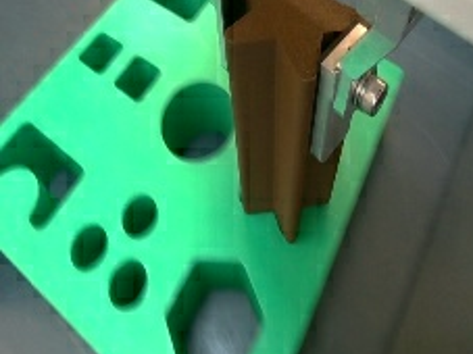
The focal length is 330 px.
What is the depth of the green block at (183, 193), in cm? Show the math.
Actual span: about 23.0 cm
Opposite edges: (21, 106), (328, 271)
Span in the image = sqrt((328 - 21)^2 + (271 - 106)^2) = 349 px
Distance from the camera = focal length * actual span / span in the image = 330 * 23.0 / 349 = 21.7 cm
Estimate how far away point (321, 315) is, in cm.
22.7
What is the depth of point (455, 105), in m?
0.299
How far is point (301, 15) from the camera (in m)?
0.120
